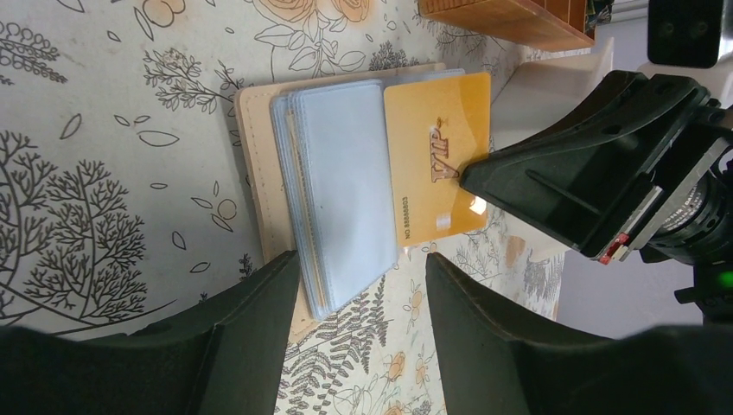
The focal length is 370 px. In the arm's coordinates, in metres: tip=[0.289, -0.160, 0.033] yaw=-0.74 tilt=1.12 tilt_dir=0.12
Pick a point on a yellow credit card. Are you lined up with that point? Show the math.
Yellow credit card: at (436, 110)
Spot straight below the gripper: (333, 252)
Offset right in the image ≈ 0.046 m
Offset up in the image ≈ 0.064 m
Image right, in the arm's axes = (cos(yaw), sin(yaw)) = (cos(-0.74), sin(-0.74)) = (0.738, -0.674)
Image up, in the arm's axes = (-sin(yaw), cos(yaw)) = (0.674, 0.738)
Move = offset right · image right + offset up · image up = 0.046 · (0.738, -0.674) + 0.064 · (0.674, 0.738) = (0.077, 0.016) m
New position = tip + move = (0.289, -0.160) + (0.077, 0.016) = (0.366, -0.144) m
Length of the move = √(0.077² + 0.016²) = 0.079 m
Lined up (within 0.02 m)? 0.079 ≥ 0.02, so no
